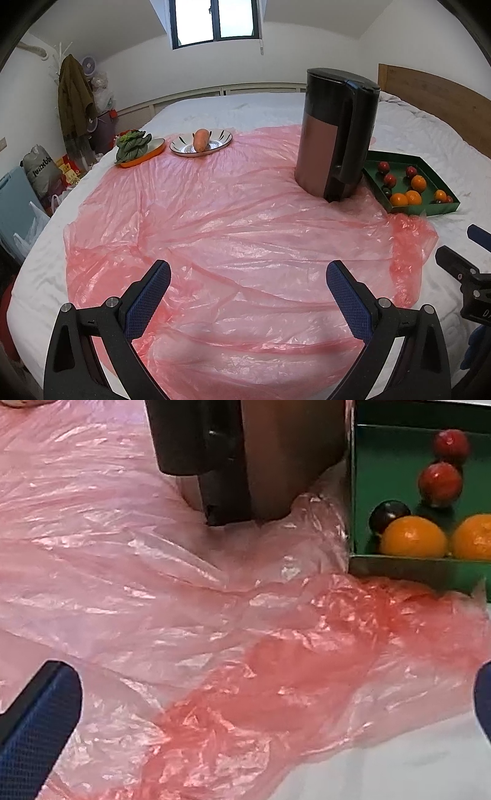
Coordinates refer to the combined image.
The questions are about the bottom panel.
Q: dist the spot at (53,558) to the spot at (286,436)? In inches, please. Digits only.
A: 6.8
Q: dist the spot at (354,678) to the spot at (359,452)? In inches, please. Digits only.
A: 9.7
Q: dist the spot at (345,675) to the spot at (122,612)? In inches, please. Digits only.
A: 4.8
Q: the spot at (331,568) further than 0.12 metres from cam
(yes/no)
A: yes
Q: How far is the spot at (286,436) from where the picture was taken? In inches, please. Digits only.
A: 11.7
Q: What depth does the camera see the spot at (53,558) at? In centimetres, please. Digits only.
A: 28.7
